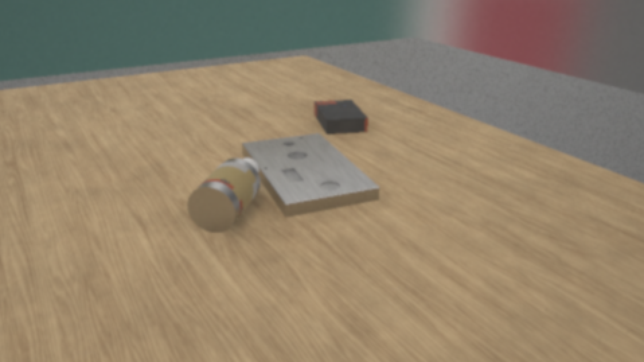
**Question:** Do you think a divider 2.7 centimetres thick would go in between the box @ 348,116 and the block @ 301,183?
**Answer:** Yes.

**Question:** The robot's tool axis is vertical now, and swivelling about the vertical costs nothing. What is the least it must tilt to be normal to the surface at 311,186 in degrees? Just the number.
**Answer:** 0

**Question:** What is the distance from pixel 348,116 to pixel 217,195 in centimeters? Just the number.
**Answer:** 40.0

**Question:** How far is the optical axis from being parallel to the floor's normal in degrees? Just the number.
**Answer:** 64

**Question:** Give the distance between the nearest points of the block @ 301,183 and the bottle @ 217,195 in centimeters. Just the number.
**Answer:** 1.1

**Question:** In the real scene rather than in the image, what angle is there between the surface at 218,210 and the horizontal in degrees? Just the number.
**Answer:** 90

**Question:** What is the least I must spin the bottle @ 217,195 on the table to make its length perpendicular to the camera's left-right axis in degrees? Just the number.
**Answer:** 13

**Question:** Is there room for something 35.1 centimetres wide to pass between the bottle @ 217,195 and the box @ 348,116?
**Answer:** No.

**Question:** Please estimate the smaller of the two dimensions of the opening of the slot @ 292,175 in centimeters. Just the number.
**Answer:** 2.0

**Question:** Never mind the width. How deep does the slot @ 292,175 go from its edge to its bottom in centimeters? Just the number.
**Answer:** 0.5

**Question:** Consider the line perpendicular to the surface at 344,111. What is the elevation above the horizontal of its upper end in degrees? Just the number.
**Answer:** 90

